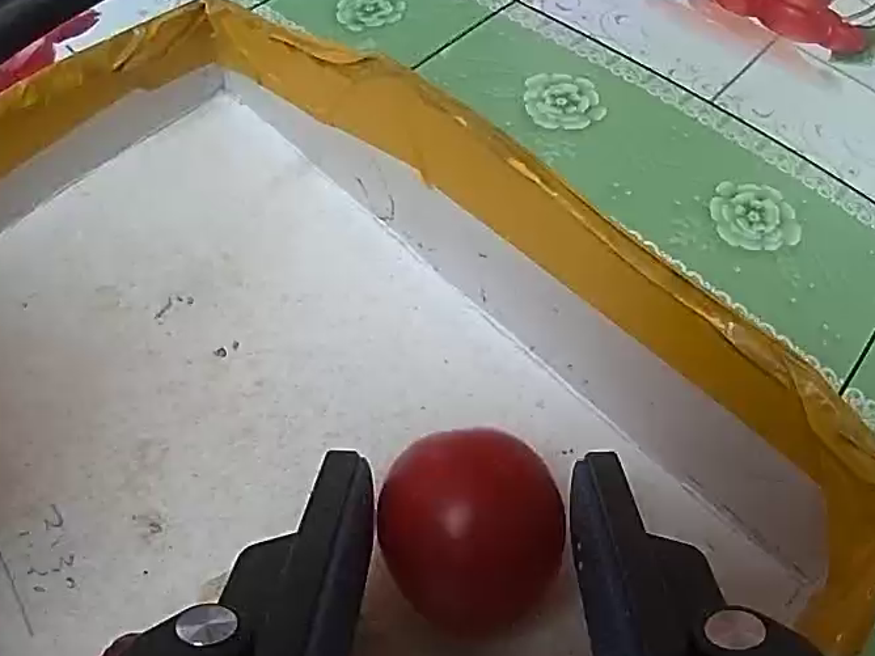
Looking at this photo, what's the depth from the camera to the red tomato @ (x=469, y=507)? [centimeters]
11.0 cm
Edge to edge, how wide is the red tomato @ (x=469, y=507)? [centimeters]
2.8 cm
